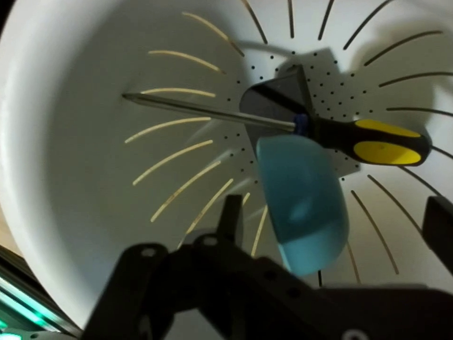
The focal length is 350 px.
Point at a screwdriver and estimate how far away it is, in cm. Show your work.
Pixel: (378, 143)
Edge pixels: (127, 93), (429, 153)
Apparent size = √((429 − 127)² + (153 − 93)²) = 308 px
Actual size ≈ 18.8 cm
Depth = focal length × actual size / apparent size = 350 × 18.8 / 308 = 21.4 cm
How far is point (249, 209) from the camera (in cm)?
28.9
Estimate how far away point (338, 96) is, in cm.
26.0
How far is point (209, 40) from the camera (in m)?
0.225
